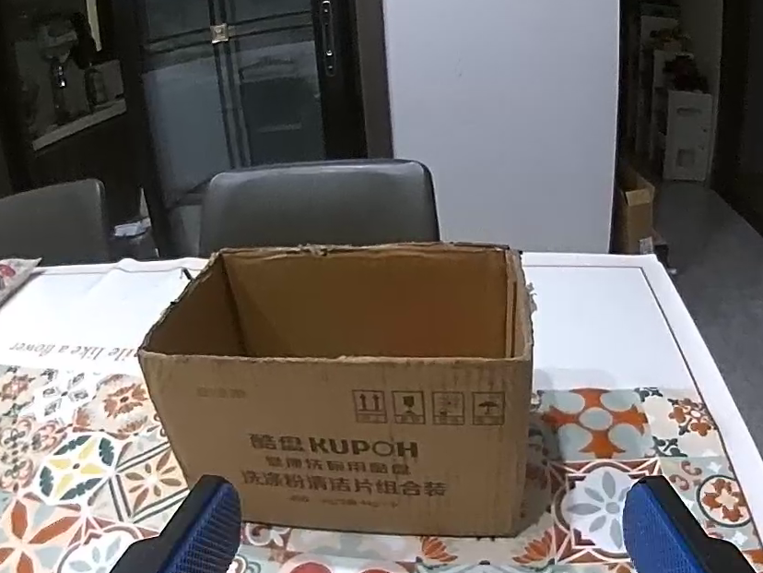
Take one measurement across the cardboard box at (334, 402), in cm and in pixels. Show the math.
Physical size ≈ 20.9 cm
Opposite edges: (331, 531), (339, 245)
Apparent size = √((339 - 331)² + (531 - 245)²) = 286 px
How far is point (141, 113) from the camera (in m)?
1.559
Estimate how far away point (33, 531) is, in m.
0.364
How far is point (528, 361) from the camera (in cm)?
29.0
